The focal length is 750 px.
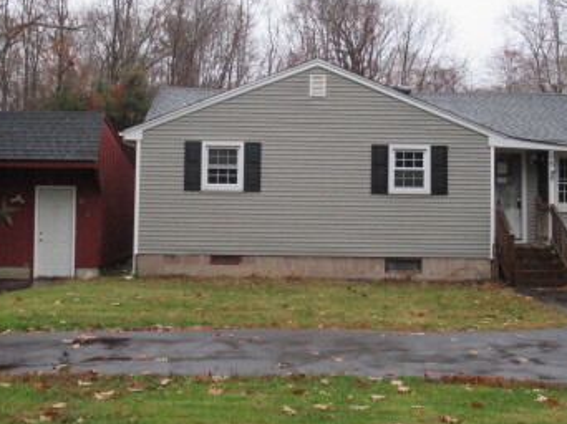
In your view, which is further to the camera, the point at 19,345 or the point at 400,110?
the point at 400,110

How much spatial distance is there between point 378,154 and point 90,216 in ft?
23.4

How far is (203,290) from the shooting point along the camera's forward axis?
15506mm

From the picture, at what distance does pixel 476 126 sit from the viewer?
1801 cm

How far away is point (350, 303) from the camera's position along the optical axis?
13897 mm

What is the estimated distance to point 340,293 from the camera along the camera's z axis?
50.3 ft

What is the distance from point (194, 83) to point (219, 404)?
110 ft

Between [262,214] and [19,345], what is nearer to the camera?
[19,345]

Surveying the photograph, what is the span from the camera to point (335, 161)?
18229 mm

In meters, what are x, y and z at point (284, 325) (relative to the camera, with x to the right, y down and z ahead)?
(0.01, 1.69, 11.41)

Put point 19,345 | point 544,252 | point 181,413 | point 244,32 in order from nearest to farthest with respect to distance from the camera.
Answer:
1. point 181,413
2. point 19,345
3. point 544,252
4. point 244,32

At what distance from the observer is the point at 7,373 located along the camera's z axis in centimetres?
809

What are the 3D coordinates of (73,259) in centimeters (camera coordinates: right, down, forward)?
(-503, 112, 1799)

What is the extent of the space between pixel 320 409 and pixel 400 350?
322 centimetres

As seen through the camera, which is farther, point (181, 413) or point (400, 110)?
point (400, 110)

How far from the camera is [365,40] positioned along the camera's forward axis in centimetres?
4230

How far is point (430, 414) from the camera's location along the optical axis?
6.62 metres

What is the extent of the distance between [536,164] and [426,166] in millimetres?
3166

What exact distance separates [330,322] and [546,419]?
536cm

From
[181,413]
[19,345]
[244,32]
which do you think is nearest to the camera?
[181,413]

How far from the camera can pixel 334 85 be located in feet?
59.8

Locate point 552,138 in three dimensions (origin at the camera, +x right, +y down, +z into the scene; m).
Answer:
(6.83, -1.88, 19.14)

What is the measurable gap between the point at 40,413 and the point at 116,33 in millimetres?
33536
